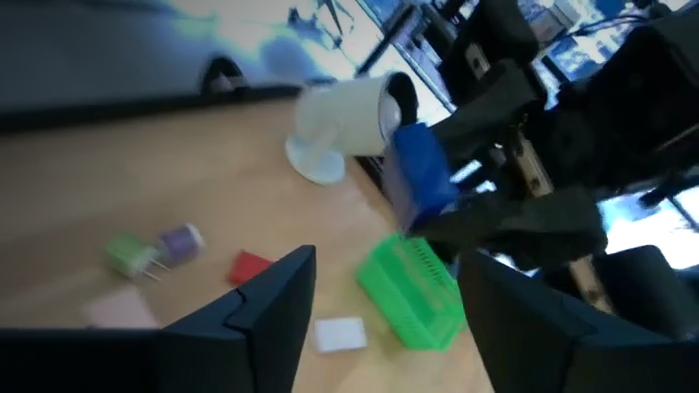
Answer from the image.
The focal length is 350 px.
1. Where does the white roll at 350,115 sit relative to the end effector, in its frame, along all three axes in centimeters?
left: 1.5, up: 0.4, forward: 35.5
